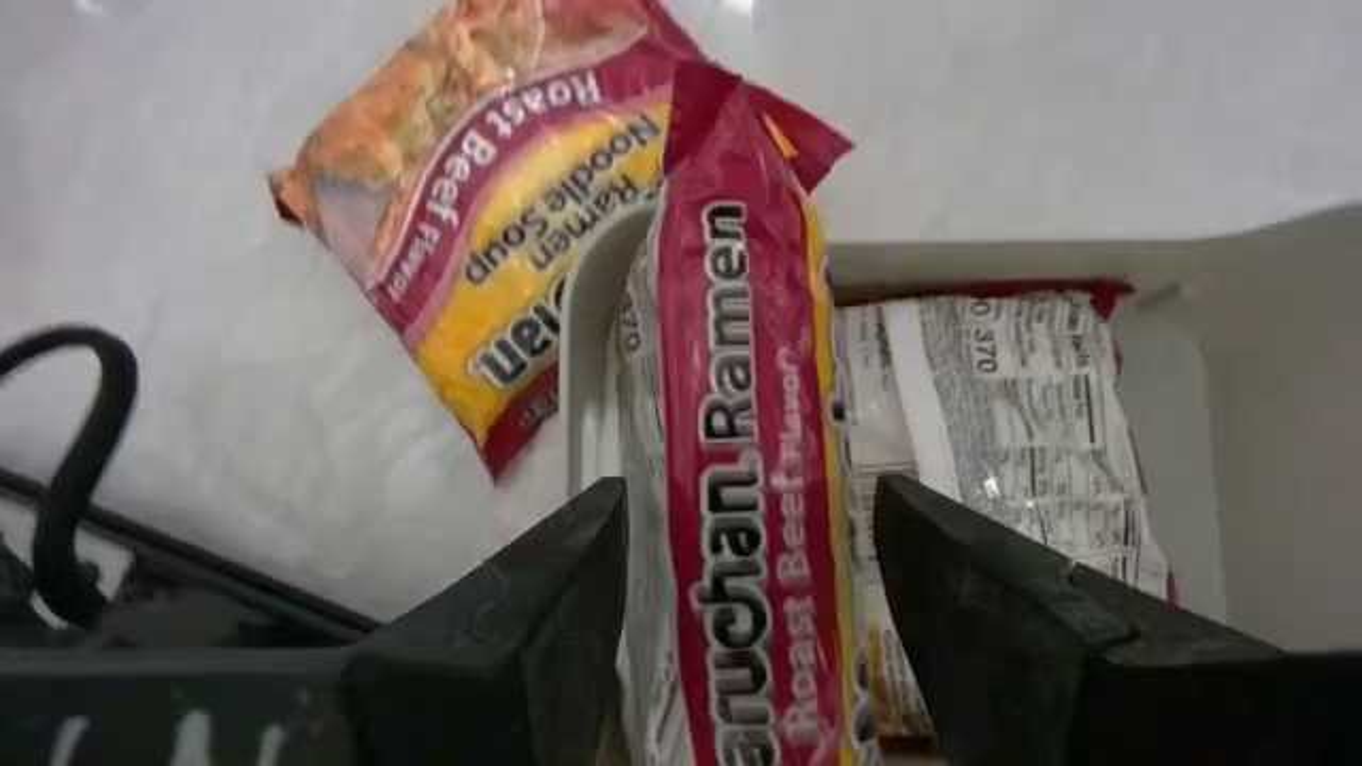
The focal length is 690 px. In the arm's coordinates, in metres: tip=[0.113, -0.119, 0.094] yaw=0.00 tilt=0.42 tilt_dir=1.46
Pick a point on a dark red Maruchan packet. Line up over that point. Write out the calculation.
Dark red Maruchan packet: at (733, 530)
Going straight down, the gripper lands at: (750, 509)
Offset right in the picture ≈ -0.004 m
Offset up in the picture ≈ -0.002 m
Picture right, in the arm's axes = (cos(yaw), sin(yaw)) = (cos(0.00), sin(0.00)) = (1.000, 0.000)
Picture up, in the arm's axes = (-sin(yaw), cos(yaw)) = (0.000, 1.000)
Move = offset right × picture right + offset up × picture up = -0.004 × (1.000, 0.000) + (-0.002) × (0.000, 1.000) = (-0.004, -0.002) m
Goal = tip + move = (0.113, -0.119) + (-0.004, -0.002) = (0.109, -0.121) m
Distance to move = √((-0.004)² + (-0.002)²) = 0.004 m
Lined up before the move (within 0.02 m)? 0.004 < 0.02, so yes
